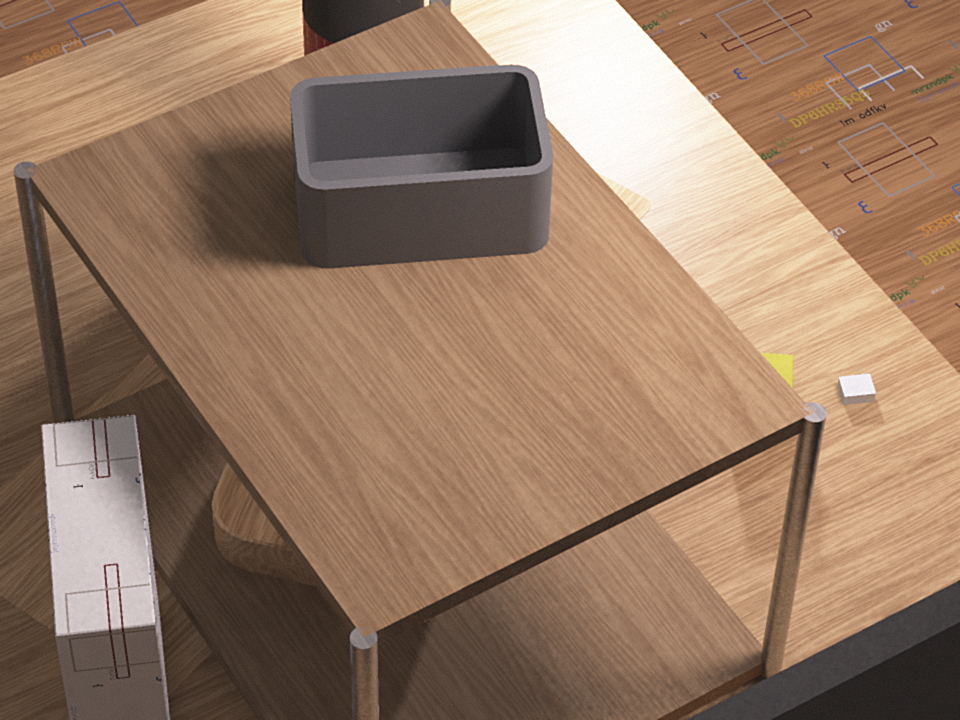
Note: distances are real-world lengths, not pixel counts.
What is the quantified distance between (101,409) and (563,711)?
1.314 ft

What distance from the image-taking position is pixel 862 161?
119.69 inches

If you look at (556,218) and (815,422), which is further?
(556,218)

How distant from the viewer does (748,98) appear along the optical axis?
122.13 inches

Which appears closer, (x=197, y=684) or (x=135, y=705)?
(x=135, y=705)

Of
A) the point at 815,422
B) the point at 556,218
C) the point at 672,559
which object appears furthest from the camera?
the point at 672,559

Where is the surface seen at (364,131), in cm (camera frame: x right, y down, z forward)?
(-7.1, -14.1, 170.0)

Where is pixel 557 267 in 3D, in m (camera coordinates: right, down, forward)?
(0.047, -0.056, 1.664)

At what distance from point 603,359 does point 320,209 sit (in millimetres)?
189

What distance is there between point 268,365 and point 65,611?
0.608ft

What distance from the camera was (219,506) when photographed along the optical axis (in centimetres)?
183.2

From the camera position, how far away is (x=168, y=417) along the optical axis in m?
1.91

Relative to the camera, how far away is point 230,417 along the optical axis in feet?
5.20

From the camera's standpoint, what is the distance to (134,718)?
1.63 m

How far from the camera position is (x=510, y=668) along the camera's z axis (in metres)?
1.77

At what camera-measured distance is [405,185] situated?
1613mm

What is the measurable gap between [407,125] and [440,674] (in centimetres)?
35.5
